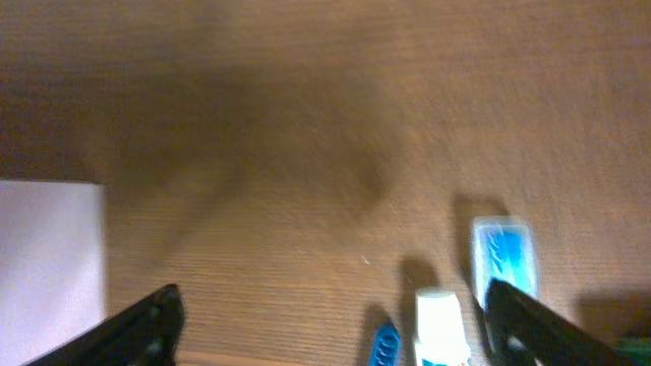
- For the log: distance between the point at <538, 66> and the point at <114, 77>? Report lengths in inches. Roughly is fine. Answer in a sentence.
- They're about 8 inches apart.
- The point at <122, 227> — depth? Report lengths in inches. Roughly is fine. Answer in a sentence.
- It's about 7 inches away.
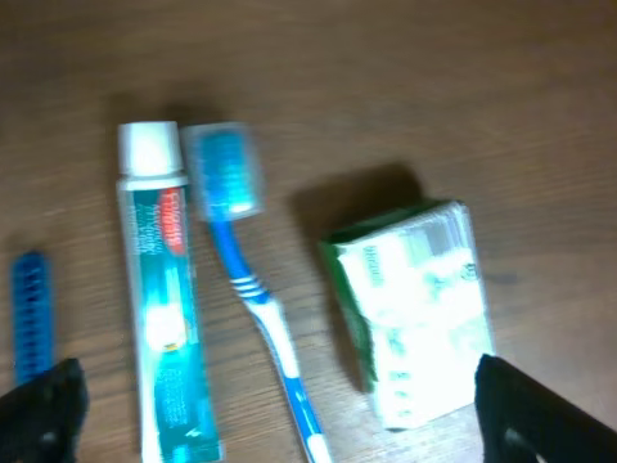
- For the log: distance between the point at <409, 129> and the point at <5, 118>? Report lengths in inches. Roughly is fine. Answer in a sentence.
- They're about 6 inches apart.
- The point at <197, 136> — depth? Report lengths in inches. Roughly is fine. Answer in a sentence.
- It's about 6 inches away.
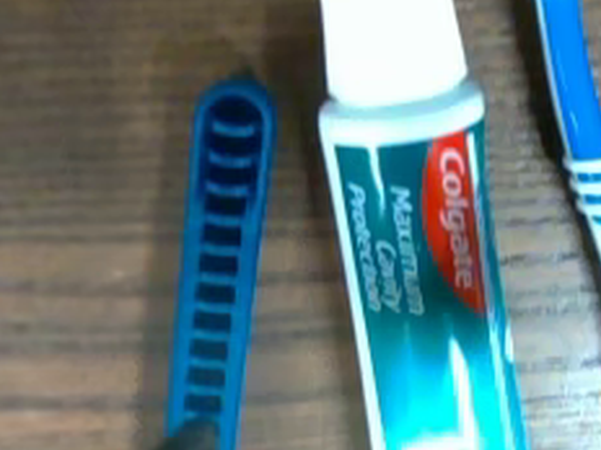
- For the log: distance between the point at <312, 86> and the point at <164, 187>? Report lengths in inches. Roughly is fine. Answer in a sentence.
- They're about 1 inch apart.
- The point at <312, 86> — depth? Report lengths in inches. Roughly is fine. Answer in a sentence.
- It's about 5 inches away.
